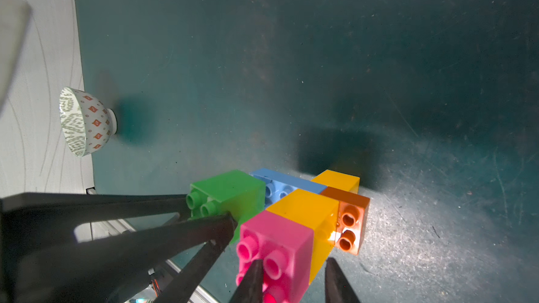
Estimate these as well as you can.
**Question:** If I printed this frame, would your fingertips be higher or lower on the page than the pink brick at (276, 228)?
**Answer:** lower

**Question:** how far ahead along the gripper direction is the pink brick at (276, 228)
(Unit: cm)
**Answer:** 1.1 cm

